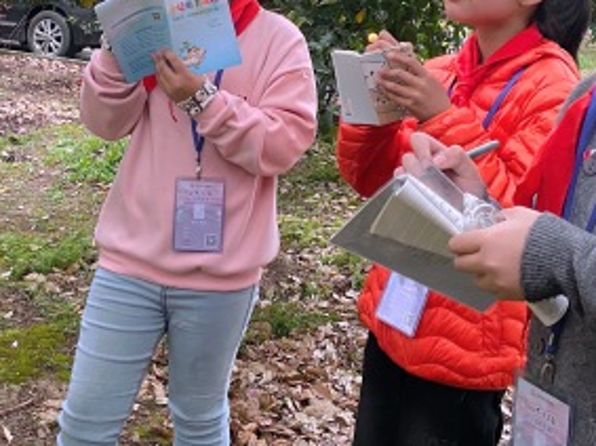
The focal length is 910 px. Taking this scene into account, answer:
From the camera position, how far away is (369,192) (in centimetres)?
227

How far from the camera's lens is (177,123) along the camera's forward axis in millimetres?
2290

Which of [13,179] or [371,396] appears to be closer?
[371,396]

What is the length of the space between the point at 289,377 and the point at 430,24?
5.94 feet

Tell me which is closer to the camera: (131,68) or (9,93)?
(131,68)

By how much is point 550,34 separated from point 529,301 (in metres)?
1.03

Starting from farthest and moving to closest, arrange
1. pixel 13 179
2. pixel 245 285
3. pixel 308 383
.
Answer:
pixel 13 179, pixel 308 383, pixel 245 285

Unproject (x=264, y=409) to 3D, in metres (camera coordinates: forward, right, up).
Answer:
(3.78, -0.14, -0.74)

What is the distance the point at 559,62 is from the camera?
1.96m

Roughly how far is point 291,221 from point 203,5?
3.92 m

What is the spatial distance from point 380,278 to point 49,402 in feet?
6.45

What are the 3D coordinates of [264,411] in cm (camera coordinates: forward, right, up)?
(377, -14, -75)

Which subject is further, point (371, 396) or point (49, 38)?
point (49, 38)

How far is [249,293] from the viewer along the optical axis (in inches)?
93.6

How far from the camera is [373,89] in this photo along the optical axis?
2.01 meters

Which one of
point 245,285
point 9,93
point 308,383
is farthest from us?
point 9,93

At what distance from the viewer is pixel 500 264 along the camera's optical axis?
118cm

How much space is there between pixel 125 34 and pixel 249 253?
63 centimetres

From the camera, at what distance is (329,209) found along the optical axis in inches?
260

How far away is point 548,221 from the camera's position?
46.6 inches

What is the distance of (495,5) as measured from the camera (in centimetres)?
199

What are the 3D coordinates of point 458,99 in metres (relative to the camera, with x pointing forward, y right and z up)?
(2.11, 0.37, 0.29)

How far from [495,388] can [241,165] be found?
79 centimetres
